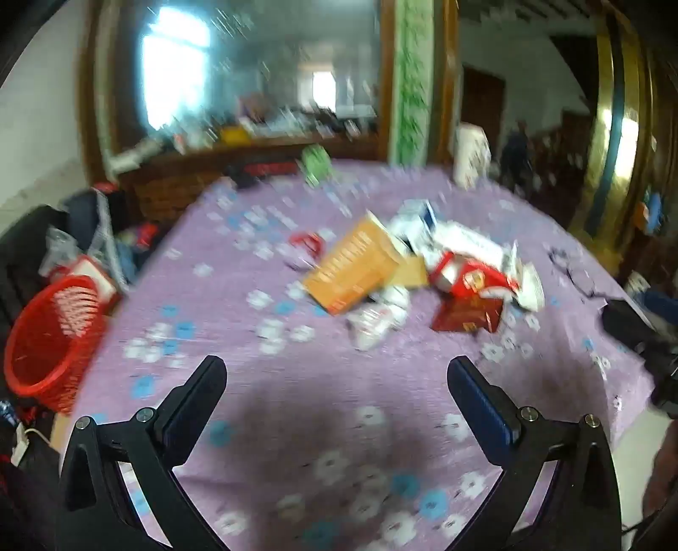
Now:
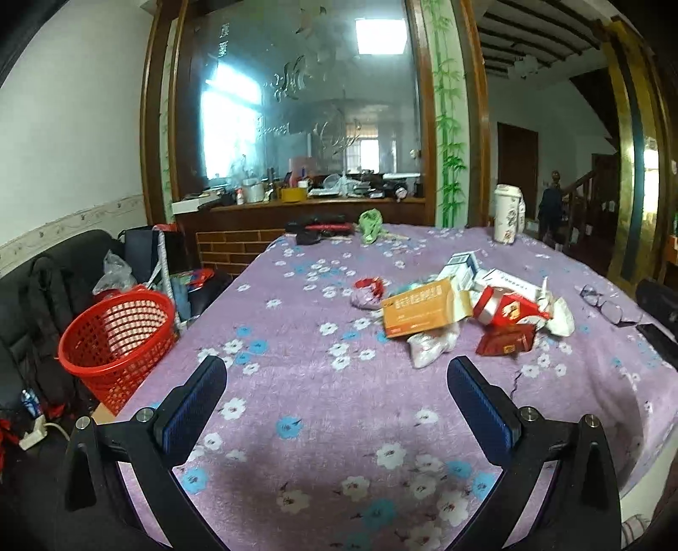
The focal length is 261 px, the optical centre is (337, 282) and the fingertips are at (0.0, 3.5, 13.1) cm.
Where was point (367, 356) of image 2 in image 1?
[302, 336]
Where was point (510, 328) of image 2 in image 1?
[473, 302]
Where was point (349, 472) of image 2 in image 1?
[285, 489]
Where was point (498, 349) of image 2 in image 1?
[456, 325]
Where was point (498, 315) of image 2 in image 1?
[459, 285]
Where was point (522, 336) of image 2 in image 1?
[486, 315]
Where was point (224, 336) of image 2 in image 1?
[150, 320]
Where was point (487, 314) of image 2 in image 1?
[446, 281]
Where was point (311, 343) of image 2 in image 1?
[240, 322]
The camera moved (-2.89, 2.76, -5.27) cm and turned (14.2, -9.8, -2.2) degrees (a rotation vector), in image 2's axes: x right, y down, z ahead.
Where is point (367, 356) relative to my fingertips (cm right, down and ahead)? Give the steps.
Match in image 1: (302, 336)
Lens distortion: small
Corrected for the turn = (302, 336) rotated by (-14.2, 9.8, 2.2) degrees = (342, 407)
Shift in y = 407 - 356 = 51 px
Pixels from centre = 407 - 282 = 125 px
Depth = (focal length · move down - pixels from centre · move ahead) / shift = (261 · 2.76 - 125 · (-5.27)) / 51 = (720.36 - (-658.75)) / 51 = 1379.11 / 51 = 27.0 cm
Right of the camera ≈ 3.2 cm
Down from the camera ≈ 8.0 cm
From the fingertips = (right, down, depth) - fingertips = (3.2, 8.0, 27.0) - (0.0, 3.5, 13.1) = (3.2, 4.5, 13.9) cm
Would closing now pinch that exact spot? no
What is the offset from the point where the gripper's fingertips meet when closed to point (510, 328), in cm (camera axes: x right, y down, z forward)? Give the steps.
Match in image 1: (473, 302)
Lens distortion: too large to triangulate
Depth ≈ 25.1 cm
Right of the camera ≈ 20.1 cm
Down from the camera ≈ 5.3 cm
From the fingertips = (right, down, depth) - fingertips = (20.1, 5.3, 25.1) - (0.0, 3.5, 13.1) = (20.1, 1.8, 12.0) cm
Would closing now pinch that exact spot? no
